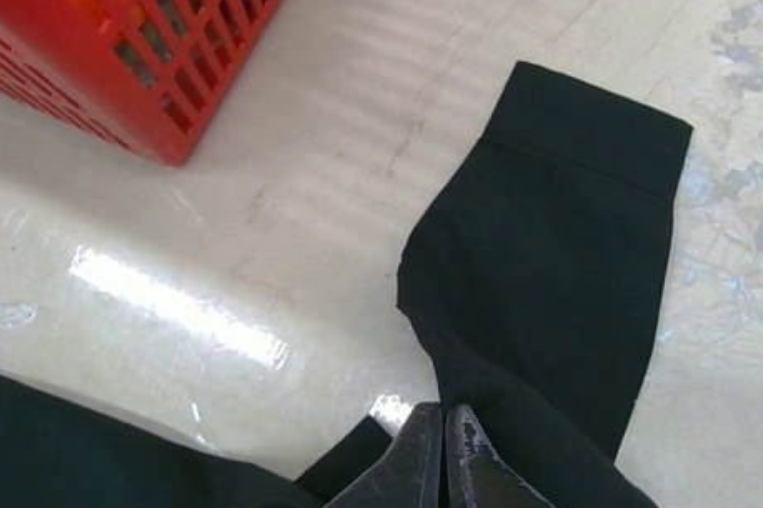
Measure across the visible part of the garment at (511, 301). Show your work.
True size ≈ 13.8 cm
Endpoints: (398, 301), (658, 303)
Apparent size = √((658 − 398)² + (303 − 301)²) = 260 px
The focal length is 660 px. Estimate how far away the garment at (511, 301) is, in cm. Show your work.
Distance = focal length × true size / apparent size = 660 × 13.8 / 260 = 35.0 cm
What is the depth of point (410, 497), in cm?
9.1
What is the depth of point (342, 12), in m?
0.39
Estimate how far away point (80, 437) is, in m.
0.33
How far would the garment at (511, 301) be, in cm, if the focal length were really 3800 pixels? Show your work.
Distance = focal length × true size / apparent size = 3800 × 13.8 / 260 = 201.7 cm
